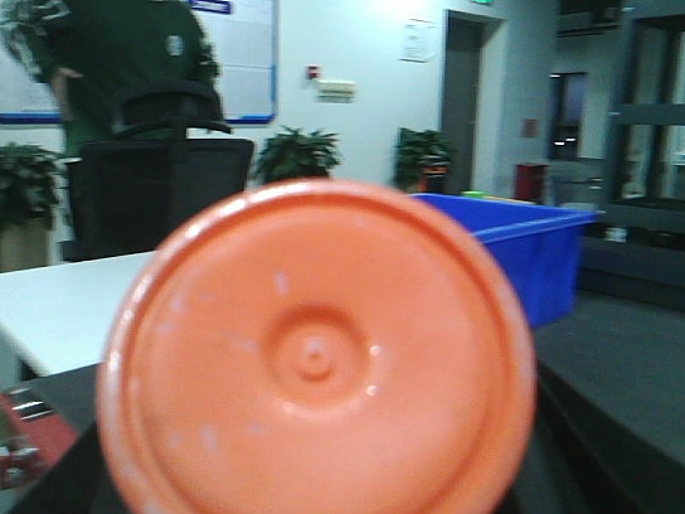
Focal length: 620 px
depth from camera for the spot at [416, 510]
Measure in centimetres. Return JSON.
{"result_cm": 8.2}

Determine whether the spot at [58, 464] or the spot at [50, 277] is closer to the camera. Return JSON.
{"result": "spot at [58, 464]"}

Estimate the camera's range to the spot at [265, 358]. Measure in centimetres. Return JSON.
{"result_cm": 9.0}

The spot at [374, 508] and the spot at [646, 401]: how much farther off is the second one, in centimetres? Return JSON.
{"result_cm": 65.8}

What's the depth to the spot at [302, 439], in centimetres? Return JSON.
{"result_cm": 8.6}

